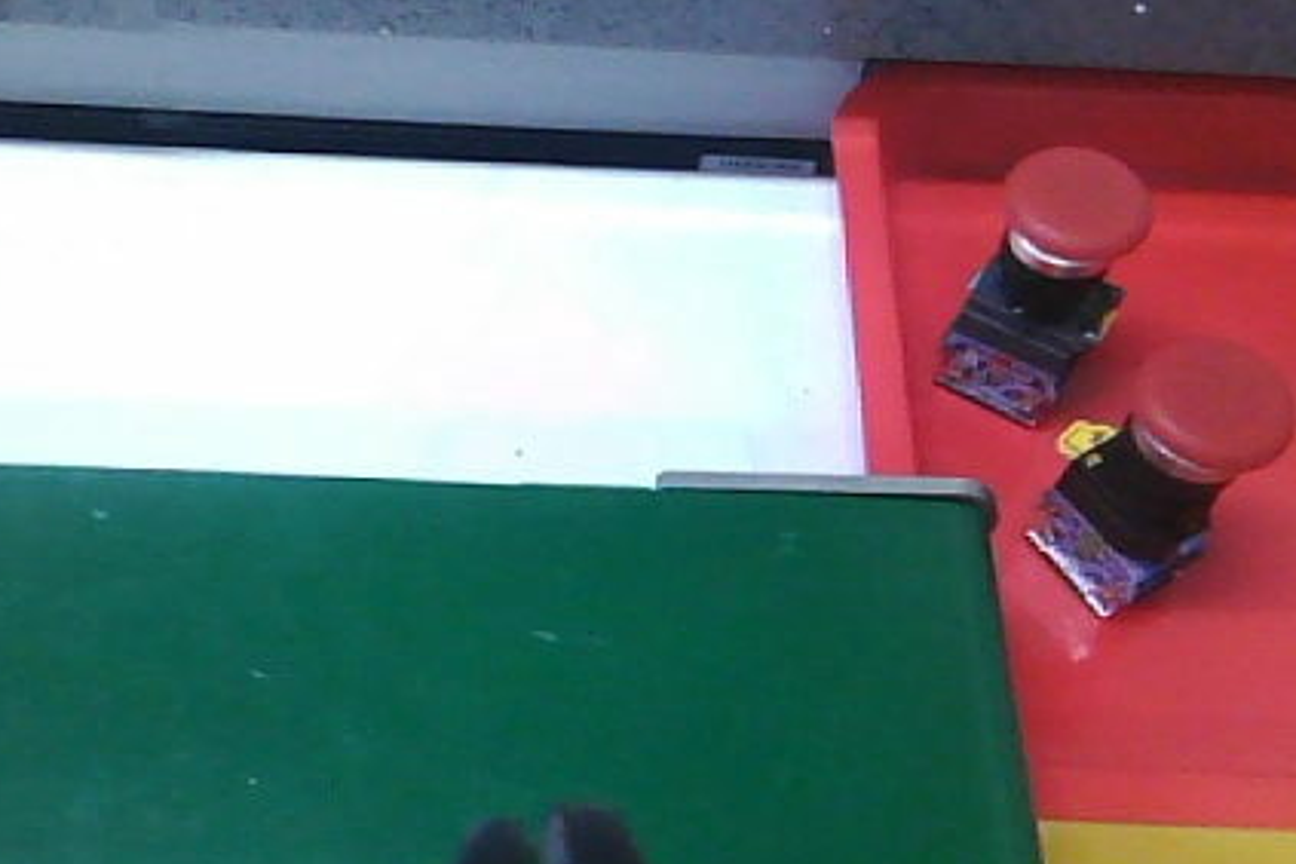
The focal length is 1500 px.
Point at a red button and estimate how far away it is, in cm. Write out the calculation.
Pixel: (1080, 206)
Opposite edges: (1009, 206), (1150, 206)
Size in the image = 1150 - 1009 = 141 px
Actual size ≈ 3.5 cm
Distance = focal length * actual size / size in the image = 1500 * 3.5 / 141 = 37.2 cm
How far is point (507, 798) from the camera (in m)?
0.308
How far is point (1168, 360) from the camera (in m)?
0.364
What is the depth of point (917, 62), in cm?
46.2
